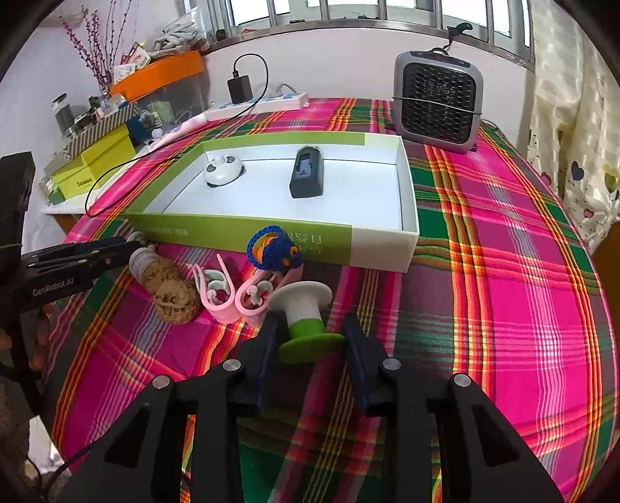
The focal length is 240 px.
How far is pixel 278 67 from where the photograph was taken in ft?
1.571

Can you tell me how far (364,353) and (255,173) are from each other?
8.76 inches

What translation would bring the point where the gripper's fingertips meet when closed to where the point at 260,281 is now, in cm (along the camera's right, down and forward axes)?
(-2.8, -2.4, 0.6)

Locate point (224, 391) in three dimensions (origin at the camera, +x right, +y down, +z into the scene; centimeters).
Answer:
(-2.7, 4.2, 6.4)

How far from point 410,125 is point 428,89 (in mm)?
58

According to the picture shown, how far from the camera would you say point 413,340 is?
11.8cm

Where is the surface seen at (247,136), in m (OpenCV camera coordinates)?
(-0.072, -0.144, 0.247)

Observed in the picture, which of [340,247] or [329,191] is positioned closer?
[340,247]

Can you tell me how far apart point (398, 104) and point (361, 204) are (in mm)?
176

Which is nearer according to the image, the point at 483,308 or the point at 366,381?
the point at 366,381

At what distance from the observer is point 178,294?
127 mm

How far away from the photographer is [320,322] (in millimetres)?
109

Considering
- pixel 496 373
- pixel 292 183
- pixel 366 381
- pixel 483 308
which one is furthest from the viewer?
pixel 292 183

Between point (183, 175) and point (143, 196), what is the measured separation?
2.58 inches

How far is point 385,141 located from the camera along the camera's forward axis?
212 mm

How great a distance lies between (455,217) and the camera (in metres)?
0.175

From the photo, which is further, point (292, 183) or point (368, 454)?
point (292, 183)

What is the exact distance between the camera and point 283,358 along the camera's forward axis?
0.102m

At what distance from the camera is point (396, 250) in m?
0.133

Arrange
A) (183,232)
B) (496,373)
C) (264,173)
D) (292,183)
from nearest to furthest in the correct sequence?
(496,373) → (183,232) → (292,183) → (264,173)

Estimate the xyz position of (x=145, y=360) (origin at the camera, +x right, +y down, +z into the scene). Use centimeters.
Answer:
(-10.9, 6.7, 12.1)

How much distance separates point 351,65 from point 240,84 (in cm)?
27.4

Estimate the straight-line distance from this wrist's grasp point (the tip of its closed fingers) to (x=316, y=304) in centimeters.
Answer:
2.1

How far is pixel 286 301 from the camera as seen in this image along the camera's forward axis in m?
0.114

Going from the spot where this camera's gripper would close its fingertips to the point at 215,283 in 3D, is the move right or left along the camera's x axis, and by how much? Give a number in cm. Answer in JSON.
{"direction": "left", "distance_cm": 5.8}

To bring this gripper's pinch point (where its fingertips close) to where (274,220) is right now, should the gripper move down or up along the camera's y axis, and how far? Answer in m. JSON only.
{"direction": "up", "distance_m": 0.059}

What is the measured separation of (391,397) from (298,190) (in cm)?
17.4
